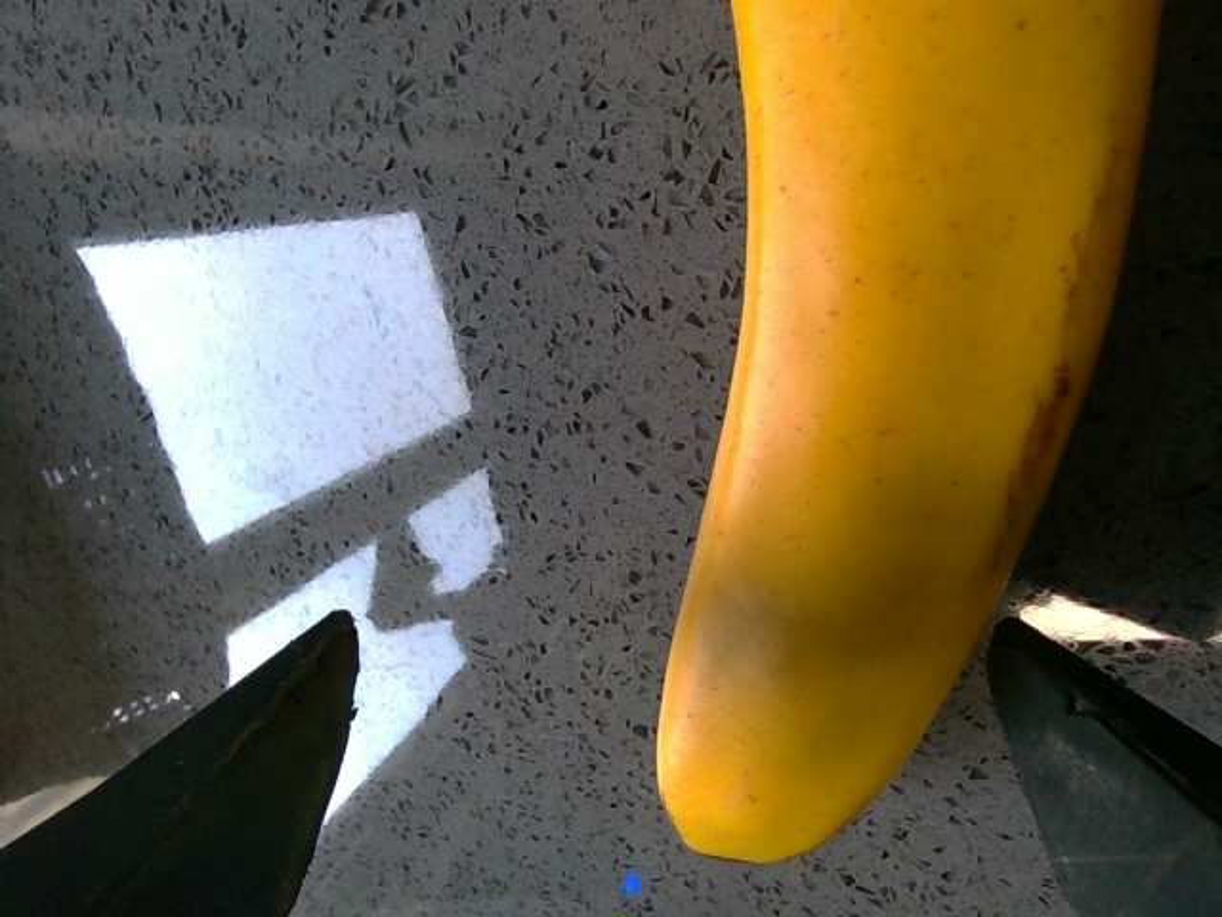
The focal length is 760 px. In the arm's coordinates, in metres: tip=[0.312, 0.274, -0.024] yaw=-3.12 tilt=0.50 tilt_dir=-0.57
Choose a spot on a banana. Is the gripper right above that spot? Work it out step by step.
Banana: at (900, 384)
Spot straight below the gripper: (670, 638)
Gap right in the picture ~ 0.025 m
Gap up in the picture ~ 0.036 m
Picture right, in the arm's axes = (cos(yaw), sin(yaw)) = (cos(-3.12), sin(-3.12)) = (-1.000, -0.022)
Picture up, in the arm's axes = (-sin(yaw), cos(yaw)) = (0.022, -1.000)
Move = gap right * picture right + gap up * picture up = 0.025 * (-1.000, -0.022) + 0.036 * (0.022, -1.000) = (-0.024, -0.037) m
Target = tip + move = (0.312, 0.274) + (-0.024, -0.037) = (0.288, 0.237) m
Distance to move = sqrt((-0.024)**2 + (-0.037)**2) = 0.044 m
Lined up (within 0.02 m)? 0.044 >= 0.02, so no
